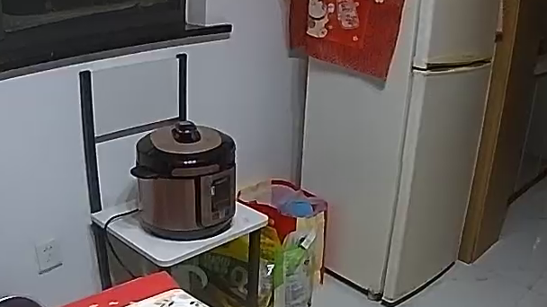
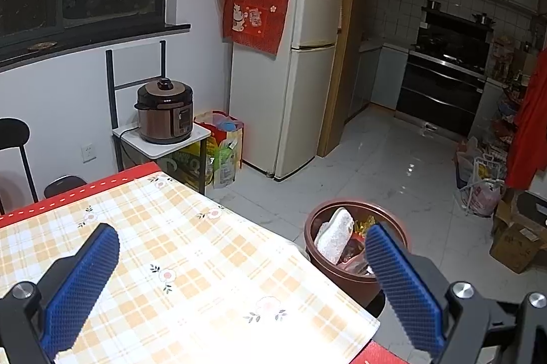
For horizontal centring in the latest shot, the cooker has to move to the right.
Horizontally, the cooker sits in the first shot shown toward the left.
